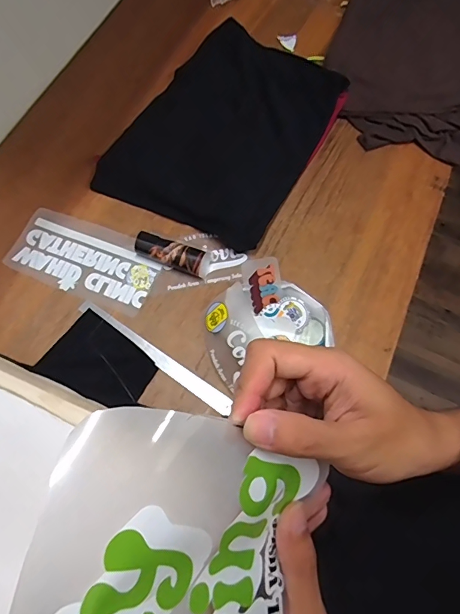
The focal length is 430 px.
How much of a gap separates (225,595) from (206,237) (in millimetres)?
686

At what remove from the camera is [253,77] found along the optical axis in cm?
92.7

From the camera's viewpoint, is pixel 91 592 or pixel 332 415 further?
pixel 332 415

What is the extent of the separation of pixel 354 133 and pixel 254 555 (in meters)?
0.90

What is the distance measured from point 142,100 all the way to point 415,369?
1268 mm

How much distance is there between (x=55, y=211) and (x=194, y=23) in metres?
0.61

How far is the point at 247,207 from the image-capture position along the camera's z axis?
2.759ft

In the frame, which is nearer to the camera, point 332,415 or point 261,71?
point 332,415

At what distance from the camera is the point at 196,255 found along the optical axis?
2.571ft

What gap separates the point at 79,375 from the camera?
0.71m

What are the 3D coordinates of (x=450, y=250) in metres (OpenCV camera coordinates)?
(0.895, -0.227, 1.731)

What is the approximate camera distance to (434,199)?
0.88 m

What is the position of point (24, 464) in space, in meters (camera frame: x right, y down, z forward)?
(-0.249, 0.191, 0.516)

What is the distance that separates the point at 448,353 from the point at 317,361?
1.58 meters

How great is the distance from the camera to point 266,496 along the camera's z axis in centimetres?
21.6

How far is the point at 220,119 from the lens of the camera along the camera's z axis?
88.3 cm

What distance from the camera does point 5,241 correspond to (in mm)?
832

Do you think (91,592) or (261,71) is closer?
(91,592)

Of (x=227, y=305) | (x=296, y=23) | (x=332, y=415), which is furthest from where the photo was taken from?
(x=296, y=23)

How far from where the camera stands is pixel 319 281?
0.81 meters

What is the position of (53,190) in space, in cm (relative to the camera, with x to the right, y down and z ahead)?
(-35.7, -23.6, 86.4)

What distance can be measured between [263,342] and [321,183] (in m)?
0.74

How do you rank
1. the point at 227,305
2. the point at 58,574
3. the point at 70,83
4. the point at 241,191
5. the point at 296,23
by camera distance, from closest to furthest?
the point at 58,574 → the point at 227,305 → the point at 241,191 → the point at 70,83 → the point at 296,23
